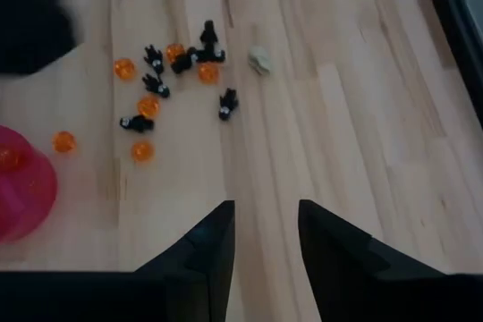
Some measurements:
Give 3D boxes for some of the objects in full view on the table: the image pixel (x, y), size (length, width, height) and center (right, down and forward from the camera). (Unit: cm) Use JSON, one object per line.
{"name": "small black figurine", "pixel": [182, 63], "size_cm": [3.4, 1.4, 1.8], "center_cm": [-6.2, -11.1, 33.0]}

